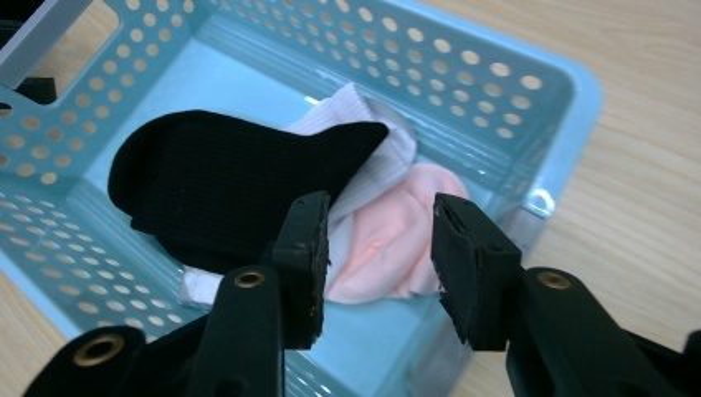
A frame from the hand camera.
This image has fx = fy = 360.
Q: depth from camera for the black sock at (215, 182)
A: 8.4 in
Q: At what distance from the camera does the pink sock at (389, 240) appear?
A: 8.1 in
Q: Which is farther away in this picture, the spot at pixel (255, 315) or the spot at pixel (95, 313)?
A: The spot at pixel (95, 313)
